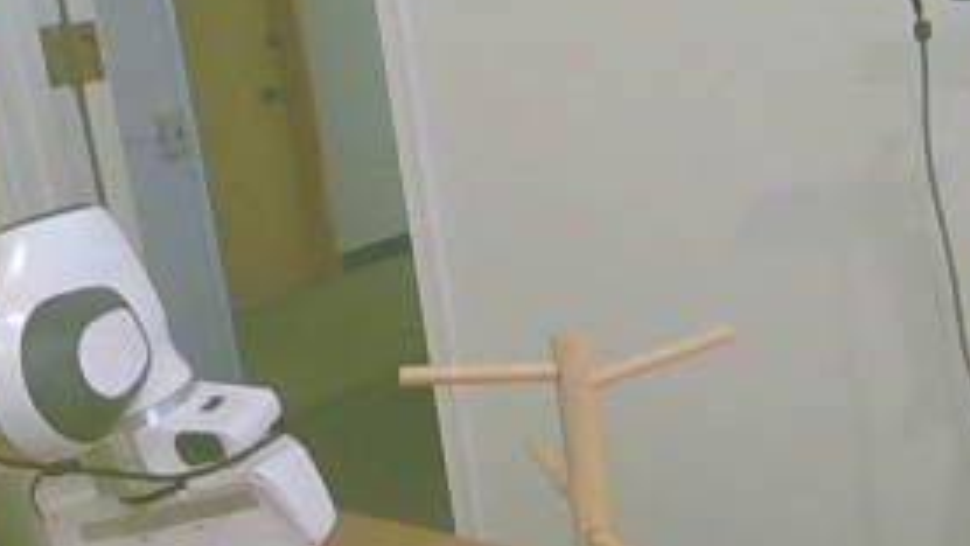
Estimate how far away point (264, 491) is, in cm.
86.7
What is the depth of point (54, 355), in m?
0.748
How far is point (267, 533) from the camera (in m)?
0.880
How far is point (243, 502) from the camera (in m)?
0.879
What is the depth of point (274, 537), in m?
0.880
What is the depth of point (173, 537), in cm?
90.1
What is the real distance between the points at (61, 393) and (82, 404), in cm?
1.4
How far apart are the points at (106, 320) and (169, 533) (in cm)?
17.8
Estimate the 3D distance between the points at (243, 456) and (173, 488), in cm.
6.3
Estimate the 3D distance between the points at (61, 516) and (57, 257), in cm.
20.2
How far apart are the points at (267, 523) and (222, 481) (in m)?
0.040
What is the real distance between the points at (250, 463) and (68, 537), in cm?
16.1
